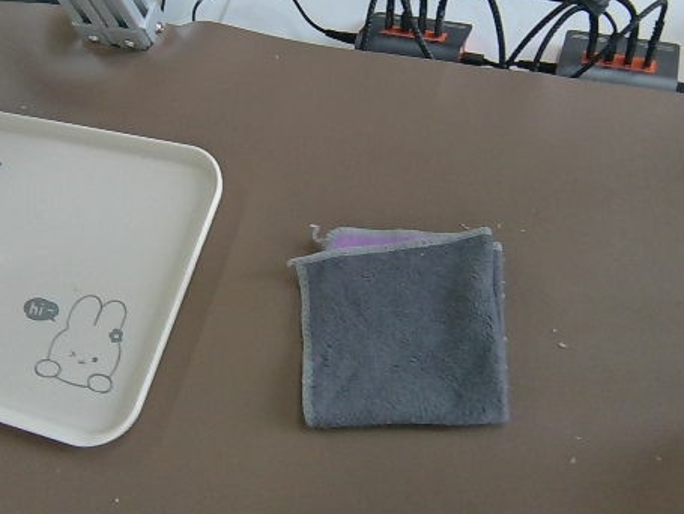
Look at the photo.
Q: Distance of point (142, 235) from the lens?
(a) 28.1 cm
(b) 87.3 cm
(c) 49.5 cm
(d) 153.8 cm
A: (c)
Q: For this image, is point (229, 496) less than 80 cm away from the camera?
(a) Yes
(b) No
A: (a)
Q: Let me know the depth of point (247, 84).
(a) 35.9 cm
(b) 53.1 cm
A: (b)
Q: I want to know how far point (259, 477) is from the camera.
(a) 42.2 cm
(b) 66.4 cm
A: (a)
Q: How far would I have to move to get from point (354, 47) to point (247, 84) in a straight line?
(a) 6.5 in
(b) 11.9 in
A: (a)
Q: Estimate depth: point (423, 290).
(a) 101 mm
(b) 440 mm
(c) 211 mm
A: (b)
